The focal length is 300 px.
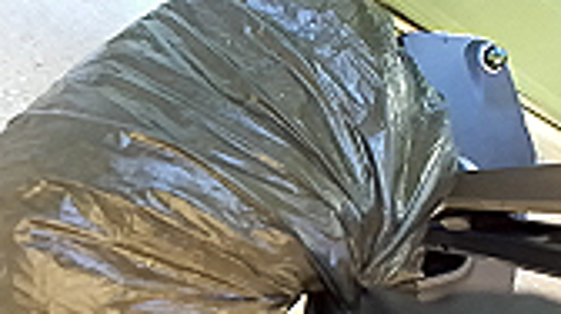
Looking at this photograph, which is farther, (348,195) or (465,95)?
(465,95)

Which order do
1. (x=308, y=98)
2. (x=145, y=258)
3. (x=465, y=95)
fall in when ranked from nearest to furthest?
(x=145, y=258), (x=308, y=98), (x=465, y=95)

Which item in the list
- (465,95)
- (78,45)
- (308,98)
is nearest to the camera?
(308,98)

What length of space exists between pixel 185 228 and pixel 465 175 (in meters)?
0.242

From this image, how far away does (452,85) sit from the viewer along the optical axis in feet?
1.807

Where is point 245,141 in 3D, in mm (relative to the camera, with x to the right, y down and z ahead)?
(-15, -6, 128)

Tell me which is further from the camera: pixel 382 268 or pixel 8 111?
pixel 8 111

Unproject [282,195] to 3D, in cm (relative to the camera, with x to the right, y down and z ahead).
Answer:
(0.1, 1.5, 12.1)

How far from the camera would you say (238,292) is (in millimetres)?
117

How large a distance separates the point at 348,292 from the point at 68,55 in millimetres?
802

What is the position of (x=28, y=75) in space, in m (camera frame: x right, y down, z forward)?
(-0.547, -0.178, 0.655)

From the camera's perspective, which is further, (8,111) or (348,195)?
(8,111)

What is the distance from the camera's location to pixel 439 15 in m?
0.891

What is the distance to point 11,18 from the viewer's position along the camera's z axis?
0.664 m

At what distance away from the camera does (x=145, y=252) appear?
0.382 feet

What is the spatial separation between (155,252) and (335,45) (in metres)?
0.134

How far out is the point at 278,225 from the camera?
118 millimetres

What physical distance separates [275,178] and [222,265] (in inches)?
1.55

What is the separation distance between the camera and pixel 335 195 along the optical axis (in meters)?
0.124

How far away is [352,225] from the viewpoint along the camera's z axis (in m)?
0.123

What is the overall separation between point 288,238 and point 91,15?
81.9 centimetres

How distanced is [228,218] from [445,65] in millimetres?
578

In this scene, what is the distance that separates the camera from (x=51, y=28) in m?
0.680
